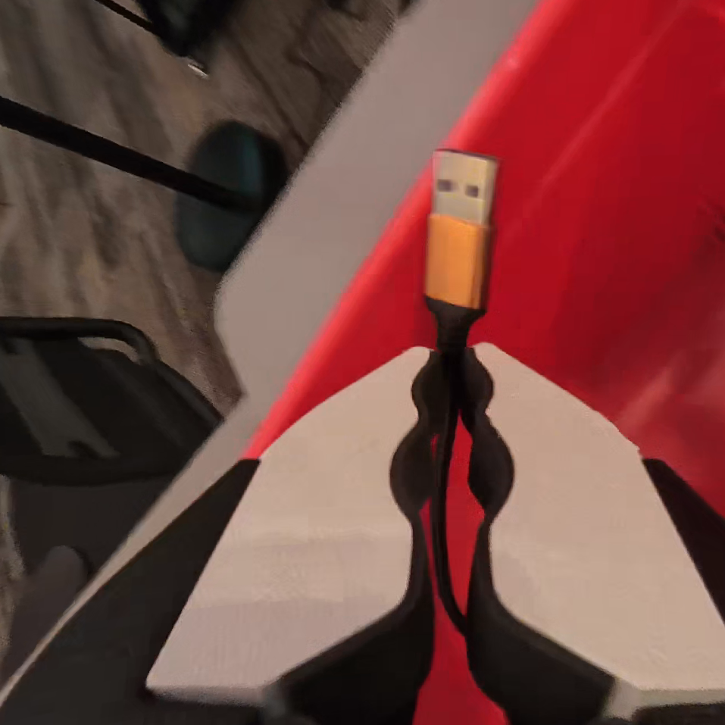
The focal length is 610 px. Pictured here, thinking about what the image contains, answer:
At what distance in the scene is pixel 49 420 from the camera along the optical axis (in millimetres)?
898

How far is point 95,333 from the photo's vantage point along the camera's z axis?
119.4cm

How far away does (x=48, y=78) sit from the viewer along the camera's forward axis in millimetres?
2718

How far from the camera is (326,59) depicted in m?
1.512

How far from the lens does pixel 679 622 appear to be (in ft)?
0.205

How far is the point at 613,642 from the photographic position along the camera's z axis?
0.061 m

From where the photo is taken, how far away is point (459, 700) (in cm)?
17.8

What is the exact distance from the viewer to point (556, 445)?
0.092 meters

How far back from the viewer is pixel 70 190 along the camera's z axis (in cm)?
245.0

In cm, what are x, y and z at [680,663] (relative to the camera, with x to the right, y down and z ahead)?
(3.4, 3.2, 5.8)
